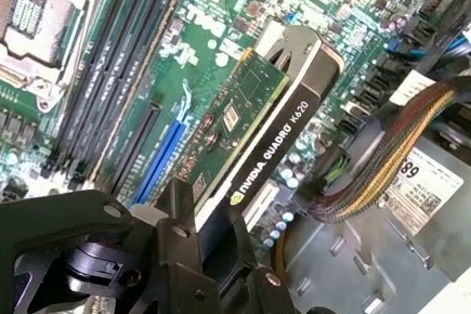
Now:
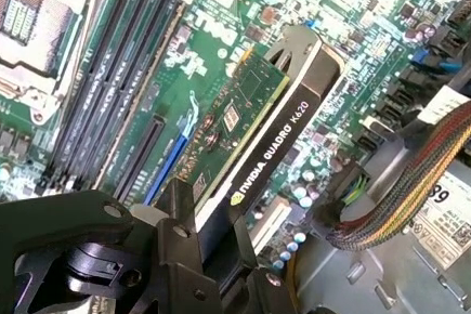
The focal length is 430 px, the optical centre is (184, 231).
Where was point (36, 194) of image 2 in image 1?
[42, 179]
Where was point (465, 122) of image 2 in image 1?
[429, 103]
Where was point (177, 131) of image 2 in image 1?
[171, 117]
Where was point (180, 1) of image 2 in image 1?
out of view
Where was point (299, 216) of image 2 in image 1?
[286, 196]
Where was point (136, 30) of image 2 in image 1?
[133, 24]
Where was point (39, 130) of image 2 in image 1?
[45, 117]
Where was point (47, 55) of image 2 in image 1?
[51, 47]
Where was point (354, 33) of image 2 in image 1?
[333, 24]
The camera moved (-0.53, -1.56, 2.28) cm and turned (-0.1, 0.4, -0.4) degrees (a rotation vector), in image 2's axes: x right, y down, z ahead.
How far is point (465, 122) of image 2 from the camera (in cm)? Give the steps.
In image 1: (429, 103)
Lens distortion: small
Without the rotation = (429, 103) rotated by (0.1, -0.4, 0.4) degrees = (426, 104)
Shift in x = 426 − 465 = -39 px
Pixels from centre = 426 − 184 = 242 px
Depth = (focal length × move right − pixels from centre × move ahead) / shift = (430 × (-0.53) − 242 × 2.28) / (-39) = (-227.9 − 551.76) / (-39) = -779.66 / (-39) = 20.0 cm
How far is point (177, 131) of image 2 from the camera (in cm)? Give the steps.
In image 1: (171, 117)
Lens distortion: small
Without the rotation = (171, 117) rotated by (0.1, -0.4, 0.4) degrees = (169, 116)
Shift in y = 116 − 131 = -15 px
Pixels from centre = 116 − 231 = -115 px
Depth = (focal length × move down − pixels from centre × move ahead) / shift = (430 × (-1.56) − (-115) × 2.28) / (-15) = (-670.8 − (-262.2)) / (-15) = -408.6 / (-15) = 27.2 cm
